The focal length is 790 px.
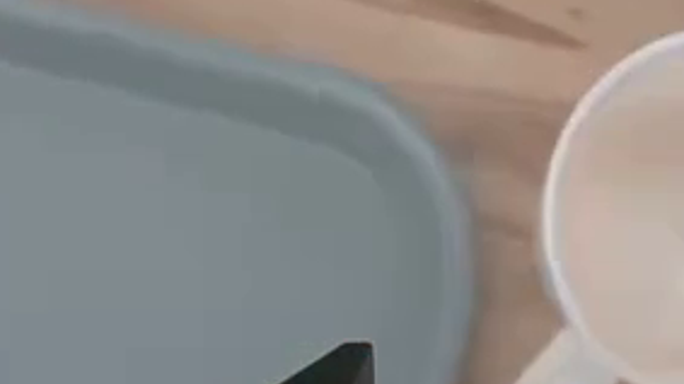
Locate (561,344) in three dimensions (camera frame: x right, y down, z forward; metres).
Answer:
(0.079, 0.055, 0.271)

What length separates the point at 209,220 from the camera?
29.9 cm

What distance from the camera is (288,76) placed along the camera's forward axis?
11.14 inches

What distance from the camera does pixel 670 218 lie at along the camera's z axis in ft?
0.883

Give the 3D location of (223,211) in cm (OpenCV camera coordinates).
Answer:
(-4.2, 0.7, 29.8)

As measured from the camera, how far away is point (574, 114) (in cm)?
27.3

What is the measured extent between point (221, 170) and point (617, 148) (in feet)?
0.476

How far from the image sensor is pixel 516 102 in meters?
0.287

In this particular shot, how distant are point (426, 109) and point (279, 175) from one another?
0.059 m

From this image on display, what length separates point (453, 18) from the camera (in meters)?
0.298

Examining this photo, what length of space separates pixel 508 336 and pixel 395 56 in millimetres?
112

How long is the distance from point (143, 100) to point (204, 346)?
0.094 m

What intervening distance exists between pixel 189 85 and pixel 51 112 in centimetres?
5.7

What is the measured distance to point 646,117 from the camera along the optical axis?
272mm

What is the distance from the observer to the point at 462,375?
276mm

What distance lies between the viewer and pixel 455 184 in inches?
10.81

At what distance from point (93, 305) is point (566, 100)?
0.622ft

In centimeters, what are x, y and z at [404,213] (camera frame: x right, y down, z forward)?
(2.4, 0.8, 28.4)
